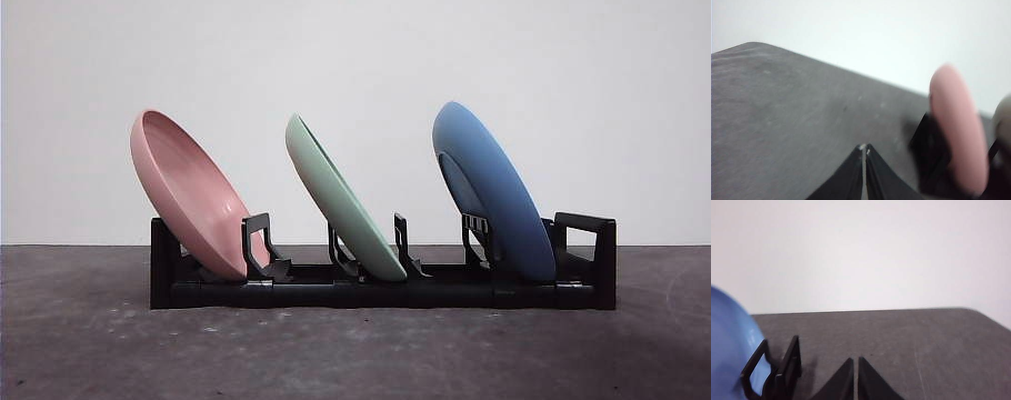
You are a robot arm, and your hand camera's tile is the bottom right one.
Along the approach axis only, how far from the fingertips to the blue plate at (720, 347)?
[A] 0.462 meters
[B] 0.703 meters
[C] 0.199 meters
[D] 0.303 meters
C
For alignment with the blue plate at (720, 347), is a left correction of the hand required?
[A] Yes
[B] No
A
